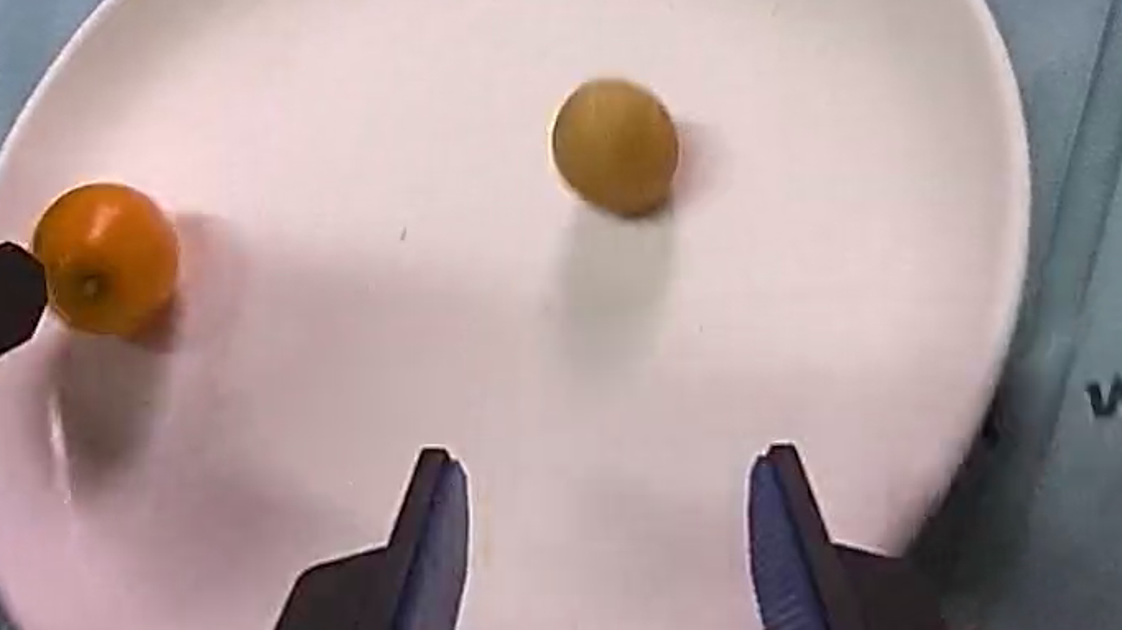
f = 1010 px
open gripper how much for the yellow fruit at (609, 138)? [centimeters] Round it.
3 cm
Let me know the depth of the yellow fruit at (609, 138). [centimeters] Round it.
20 cm
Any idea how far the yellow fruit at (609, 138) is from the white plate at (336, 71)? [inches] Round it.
4 in
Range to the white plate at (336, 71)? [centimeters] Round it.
26 cm
